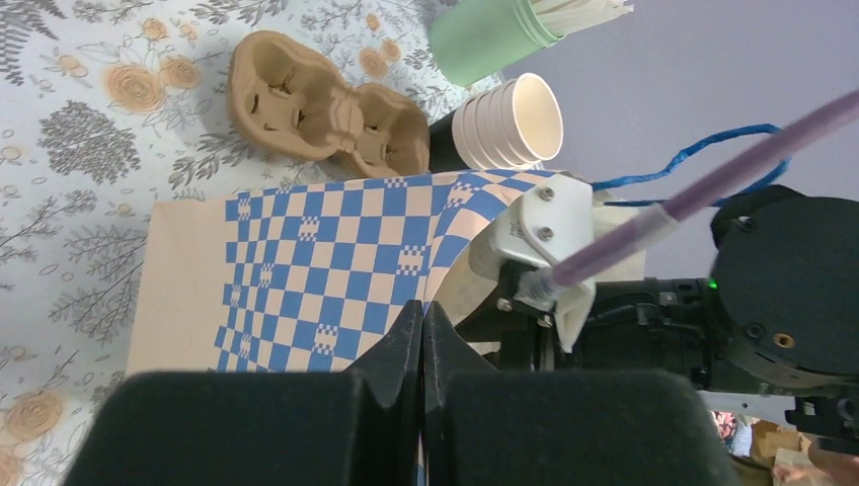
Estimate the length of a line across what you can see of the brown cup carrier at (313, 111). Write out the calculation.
Actual span: about 21.7 cm
Edge pixels: (230, 69), (427, 169)
Span in the image = sqrt((427 - 230)^2 + (169 - 69)^2) = 221 px
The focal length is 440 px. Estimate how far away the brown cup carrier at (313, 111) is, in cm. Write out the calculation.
Distance = focal length * actual span / span in the image = 440 * 21.7 / 221 = 43.2 cm
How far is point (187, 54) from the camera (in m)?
0.383
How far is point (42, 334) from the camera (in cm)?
29.6
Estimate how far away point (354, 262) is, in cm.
19.1
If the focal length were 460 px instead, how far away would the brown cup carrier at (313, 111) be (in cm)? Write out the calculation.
Distance = focal length * actual span / span in the image = 460 * 21.7 / 221 = 45.2 cm
